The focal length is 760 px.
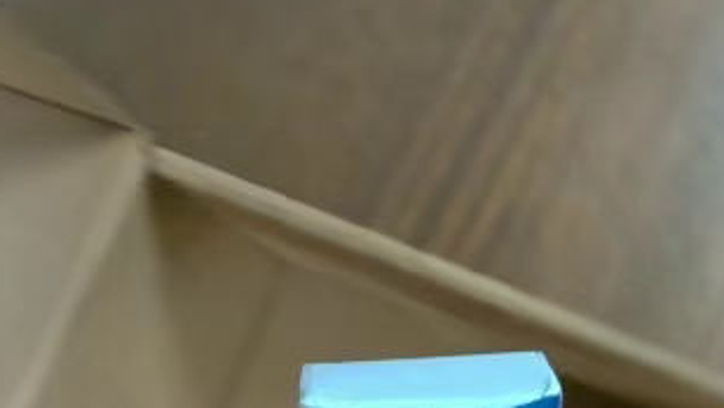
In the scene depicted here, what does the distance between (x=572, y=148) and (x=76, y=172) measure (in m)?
0.143

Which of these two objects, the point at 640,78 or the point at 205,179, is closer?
the point at 205,179

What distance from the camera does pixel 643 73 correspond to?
228 mm

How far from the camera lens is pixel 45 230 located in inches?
5.49

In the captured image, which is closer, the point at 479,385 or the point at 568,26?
the point at 479,385

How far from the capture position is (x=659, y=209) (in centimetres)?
21.7

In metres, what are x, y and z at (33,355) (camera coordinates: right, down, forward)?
(-0.056, 0.026, 0.134)

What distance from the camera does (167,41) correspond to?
259mm

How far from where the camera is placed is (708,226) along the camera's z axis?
0.702 ft

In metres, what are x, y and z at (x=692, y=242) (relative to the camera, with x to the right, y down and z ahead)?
(0.097, 0.011, 0.214)

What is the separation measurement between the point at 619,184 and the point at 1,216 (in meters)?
0.162

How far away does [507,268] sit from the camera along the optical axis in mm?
222

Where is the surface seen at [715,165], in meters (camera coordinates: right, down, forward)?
(0.105, -0.012, 0.217)

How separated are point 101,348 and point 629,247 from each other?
0.477 ft

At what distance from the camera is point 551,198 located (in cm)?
22.4

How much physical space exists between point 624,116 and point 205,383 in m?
0.149

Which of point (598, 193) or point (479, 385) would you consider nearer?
point (479, 385)

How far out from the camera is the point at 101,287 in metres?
0.141

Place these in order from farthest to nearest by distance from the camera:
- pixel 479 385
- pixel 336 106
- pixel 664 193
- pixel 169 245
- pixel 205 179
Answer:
pixel 336 106 > pixel 664 193 > pixel 169 245 > pixel 205 179 > pixel 479 385

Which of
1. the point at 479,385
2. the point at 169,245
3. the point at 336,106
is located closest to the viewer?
the point at 479,385

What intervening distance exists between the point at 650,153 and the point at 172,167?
14.7cm

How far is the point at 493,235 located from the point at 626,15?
0.081 meters

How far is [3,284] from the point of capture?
0.139m
